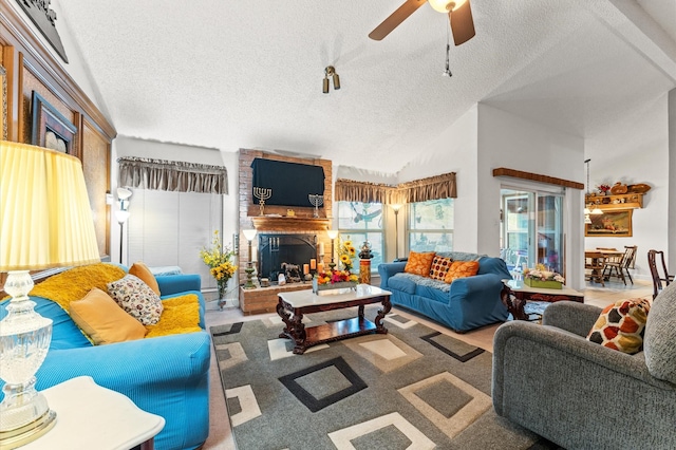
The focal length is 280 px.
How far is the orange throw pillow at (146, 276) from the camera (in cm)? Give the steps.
Endpoints: (128, 269), (160, 293)
Real span ≈ 37.9 cm
Span in pixels = sqrt((160 - 128)^2 + (293 - 269)^2) = 40 px
Depth = focal length * real span / span in pixels = 280 * 37.9 / 40 = 265.3 cm
